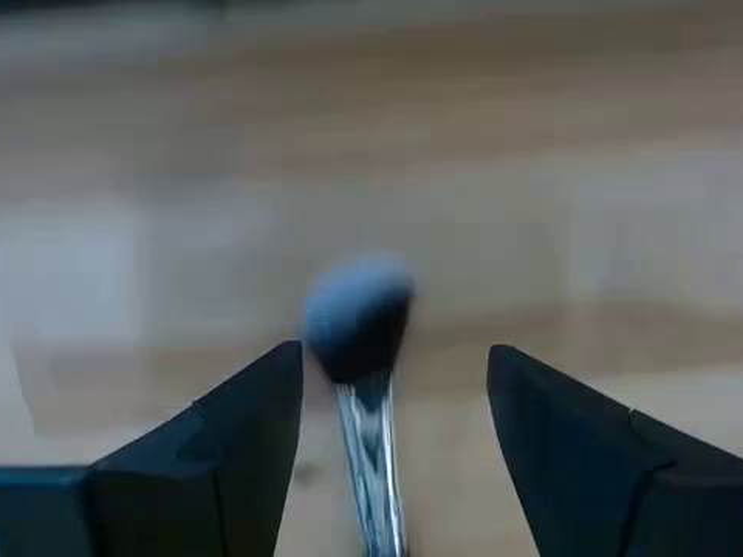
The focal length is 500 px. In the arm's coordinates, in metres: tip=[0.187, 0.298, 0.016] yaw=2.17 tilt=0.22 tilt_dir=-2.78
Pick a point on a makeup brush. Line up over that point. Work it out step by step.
Makeup brush: pixel (359, 334)
Where the gripper would land: (400, 357)
Gap right in the image ≈ -0.010 m
Gap up in the image ≈ 0.007 m
Image right, in the arm's axes = (cos(yaw), sin(yaw)) = (cos(2.17), sin(2.17)) = (-0.564, 0.826)
Image up, in the arm's axes = (-sin(yaw), cos(yaw)) = (-0.826, -0.564)
Move = gap right · image right + gap up · image up = -0.010 · (-0.564, 0.826) + 0.007 · (-0.826, -0.564) = (0.000, -0.012) m
New position = tip + move = (0.187, 0.298) + (0.000, -0.012) = (0.187, 0.286) m
Length of the move = √(0.000² + (-0.012)²) = 0.012 m
Lined up before the move (within 0.02 m)? 0.012 < 0.02, so yes
